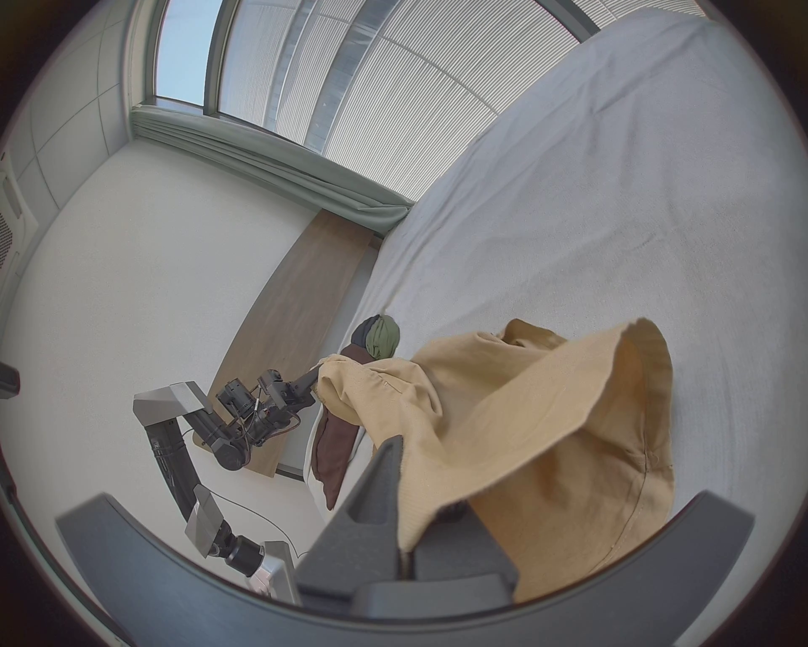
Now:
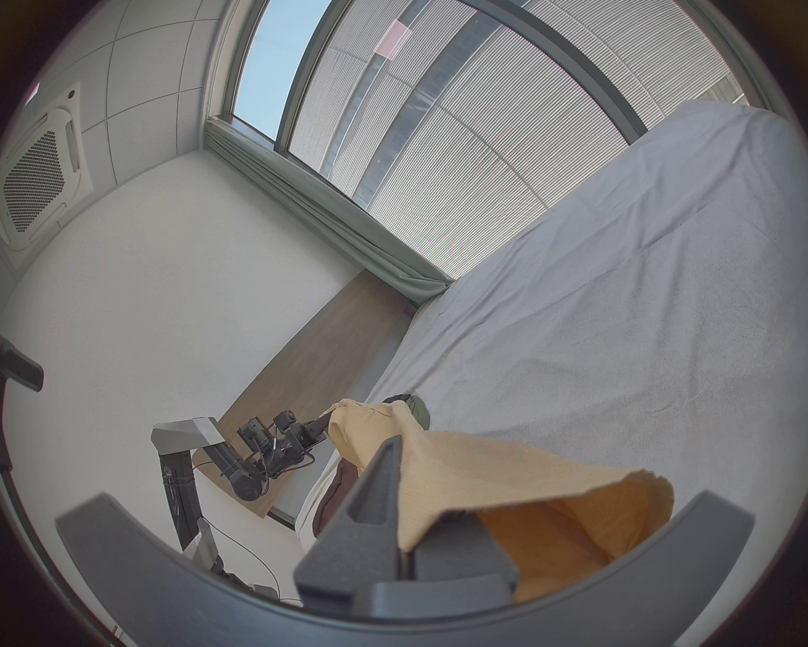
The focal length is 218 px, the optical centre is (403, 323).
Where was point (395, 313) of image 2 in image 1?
[361, 248]
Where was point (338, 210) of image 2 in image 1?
[280, 154]
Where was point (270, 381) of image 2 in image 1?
[247, 341]
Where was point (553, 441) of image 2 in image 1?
[520, 309]
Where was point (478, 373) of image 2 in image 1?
[439, 272]
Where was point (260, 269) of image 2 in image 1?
[214, 235]
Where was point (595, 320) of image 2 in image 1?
[551, 185]
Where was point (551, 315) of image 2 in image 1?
[505, 195]
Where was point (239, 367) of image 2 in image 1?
[214, 336]
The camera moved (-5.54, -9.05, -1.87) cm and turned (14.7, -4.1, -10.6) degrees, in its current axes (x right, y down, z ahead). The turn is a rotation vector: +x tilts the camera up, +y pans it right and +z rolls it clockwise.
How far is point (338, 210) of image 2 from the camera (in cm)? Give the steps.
In image 1: (280, 154)
Lens distortion: too large to triangulate
Estimated depth: about 124.3 cm
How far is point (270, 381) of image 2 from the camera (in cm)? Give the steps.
In image 1: (247, 341)
Lens distortion: too large to triangulate
Estimated depth: about 90.6 cm
